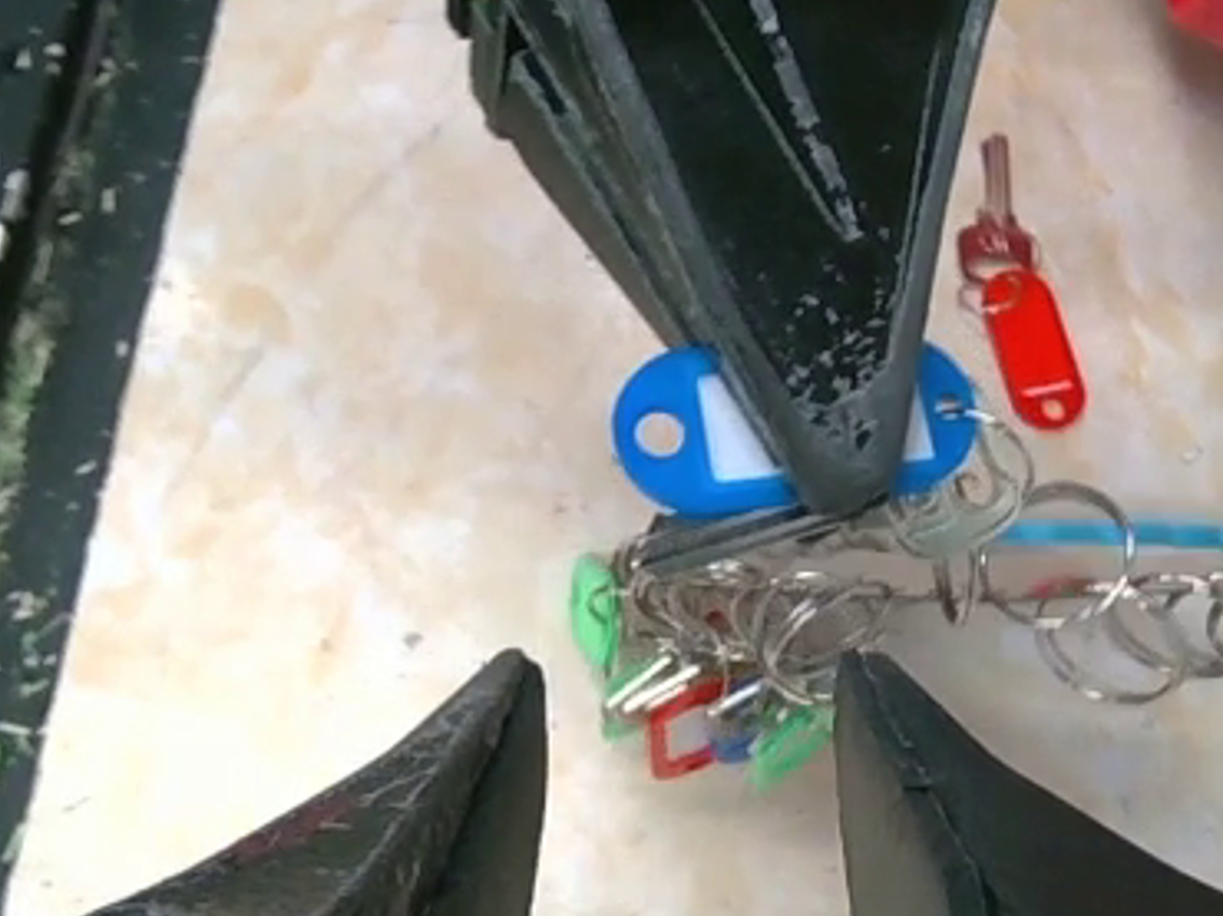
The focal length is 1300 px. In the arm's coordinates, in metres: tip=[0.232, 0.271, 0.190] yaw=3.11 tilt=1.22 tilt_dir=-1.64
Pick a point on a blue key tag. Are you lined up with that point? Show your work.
Blue key tag: pixel (689, 451)
Spot straight below the gripper: (629, 830)
Error right in the picture ≈ -0.001 m
Error up in the picture ≈ 0.029 m
Picture right, in the arm's axes = (cos(yaw), sin(yaw)) = (cos(3.11), sin(3.11)) = (-1.000, 0.032)
Picture up, in the arm's axes = (-sin(yaw), cos(yaw)) = (-0.032, -1.000)
Move = error right × picture right + error up × picture up = -0.001 × (-1.000, 0.032) + 0.029 × (-0.032, -1.000) = (0.000, -0.029) m
Target = tip + move = (0.232, 0.271) + (0.000, -0.029) = (0.232, 0.242) m
Length of the move = √(0.000² + (-0.029)²) = 0.029 m
Lined up (within 0.02 m)? 0.029 ≥ 0.02, so no
